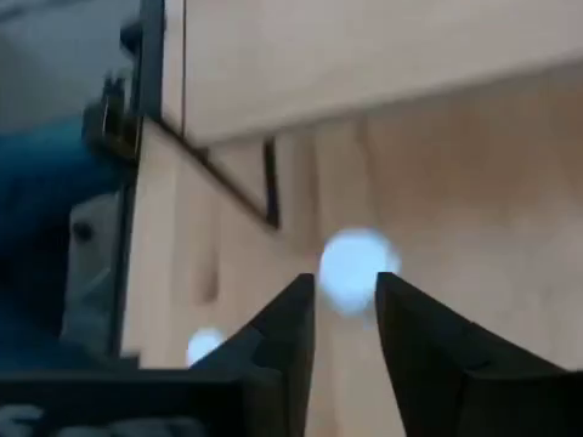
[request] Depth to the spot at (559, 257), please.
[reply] I'd say 26.8 cm.
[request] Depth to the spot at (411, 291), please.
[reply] I'd say 9.0 cm.
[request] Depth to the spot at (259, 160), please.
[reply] I'd say 36.0 cm.
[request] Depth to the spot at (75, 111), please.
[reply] I'd say 170.3 cm.
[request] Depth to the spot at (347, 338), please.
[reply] I'd say 28.9 cm.
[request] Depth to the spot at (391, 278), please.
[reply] I'd say 9.9 cm.
